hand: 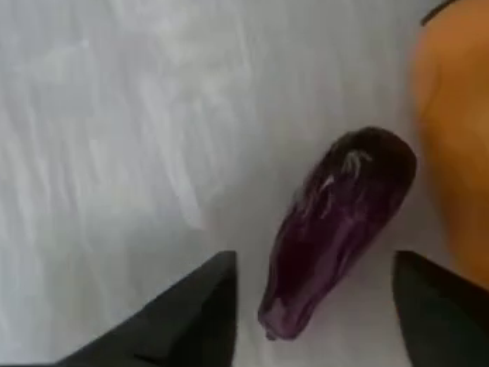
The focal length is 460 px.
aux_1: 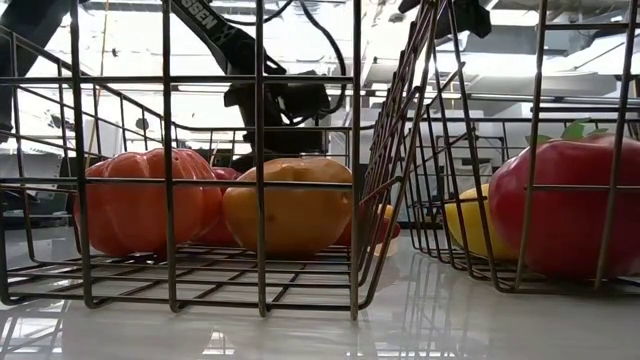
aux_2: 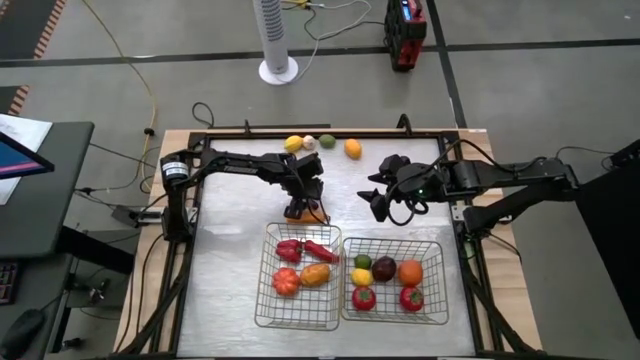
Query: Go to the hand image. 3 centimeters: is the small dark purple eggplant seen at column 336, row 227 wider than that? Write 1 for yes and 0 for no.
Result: 0
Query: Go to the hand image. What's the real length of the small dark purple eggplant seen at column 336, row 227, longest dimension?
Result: 5.1 centimeters.
